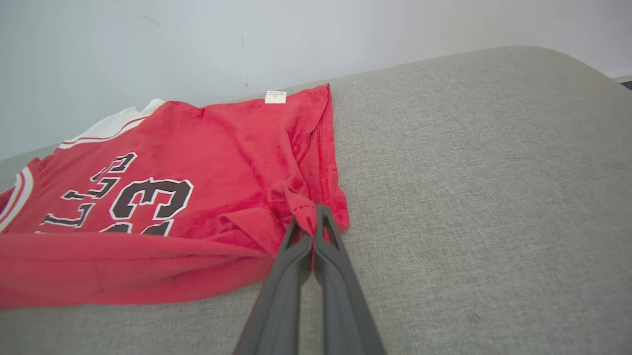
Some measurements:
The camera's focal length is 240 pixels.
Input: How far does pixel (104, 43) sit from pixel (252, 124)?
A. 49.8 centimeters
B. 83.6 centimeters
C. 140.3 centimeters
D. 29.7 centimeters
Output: A. 49.8 centimeters
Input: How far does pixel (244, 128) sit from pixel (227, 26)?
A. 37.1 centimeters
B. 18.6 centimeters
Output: A. 37.1 centimeters
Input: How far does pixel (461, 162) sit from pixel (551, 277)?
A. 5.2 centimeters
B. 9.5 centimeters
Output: B. 9.5 centimeters
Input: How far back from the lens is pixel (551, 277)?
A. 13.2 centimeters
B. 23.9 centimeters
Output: A. 13.2 centimeters
